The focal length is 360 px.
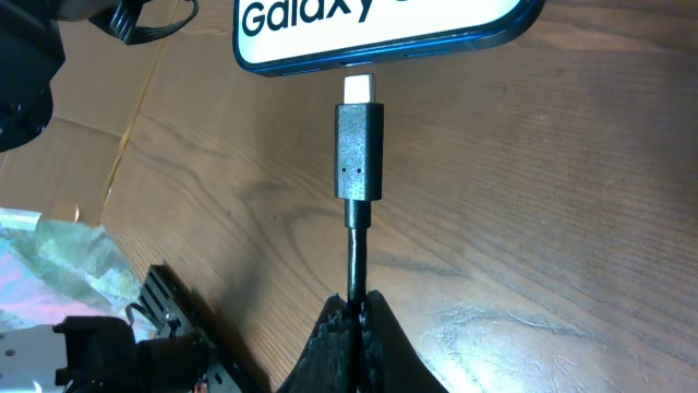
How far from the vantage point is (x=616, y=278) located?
0.675ft

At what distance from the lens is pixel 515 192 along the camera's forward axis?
252 millimetres

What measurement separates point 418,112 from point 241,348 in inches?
12.53

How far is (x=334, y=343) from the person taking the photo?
71mm

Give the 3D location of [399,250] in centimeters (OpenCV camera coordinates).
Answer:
(4.6, 4.7, 30.1)

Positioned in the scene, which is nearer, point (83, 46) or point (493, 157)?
point (493, 157)

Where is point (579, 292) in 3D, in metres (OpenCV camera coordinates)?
(0.144, 0.060, 0.216)

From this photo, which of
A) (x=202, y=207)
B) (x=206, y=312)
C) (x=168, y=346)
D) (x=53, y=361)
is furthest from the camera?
(x=202, y=207)

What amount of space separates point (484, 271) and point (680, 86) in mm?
160

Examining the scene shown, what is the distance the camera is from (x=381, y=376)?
60 mm

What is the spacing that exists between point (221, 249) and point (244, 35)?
0.410 metres

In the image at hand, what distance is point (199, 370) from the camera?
380mm

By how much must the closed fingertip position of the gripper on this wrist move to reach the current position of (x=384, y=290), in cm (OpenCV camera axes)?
(3.3, 4.7, 20.7)

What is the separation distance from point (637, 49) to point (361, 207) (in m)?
0.248

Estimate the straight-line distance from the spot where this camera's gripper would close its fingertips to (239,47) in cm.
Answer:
8.1

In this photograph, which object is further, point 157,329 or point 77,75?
point 77,75

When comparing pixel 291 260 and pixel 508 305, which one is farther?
pixel 291 260

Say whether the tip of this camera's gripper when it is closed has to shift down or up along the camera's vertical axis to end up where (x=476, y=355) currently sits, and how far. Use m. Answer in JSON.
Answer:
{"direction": "down", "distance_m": 0.077}

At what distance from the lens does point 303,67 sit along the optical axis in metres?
0.088

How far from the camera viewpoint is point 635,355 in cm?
19.4

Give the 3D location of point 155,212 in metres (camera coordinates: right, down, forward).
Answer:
(-0.334, 0.031, 0.619)

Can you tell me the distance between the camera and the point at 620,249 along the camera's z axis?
20.8 cm

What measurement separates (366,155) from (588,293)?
20.2 centimetres

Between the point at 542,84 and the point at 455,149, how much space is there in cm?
7.7

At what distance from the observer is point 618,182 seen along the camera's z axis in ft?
0.706

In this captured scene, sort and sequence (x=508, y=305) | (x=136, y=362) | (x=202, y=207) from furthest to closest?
(x=202, y=207)
(x=136, y=362)
(x=508, y=305)

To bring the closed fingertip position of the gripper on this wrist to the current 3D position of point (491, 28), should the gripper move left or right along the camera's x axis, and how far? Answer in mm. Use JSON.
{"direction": "right", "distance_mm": 26}
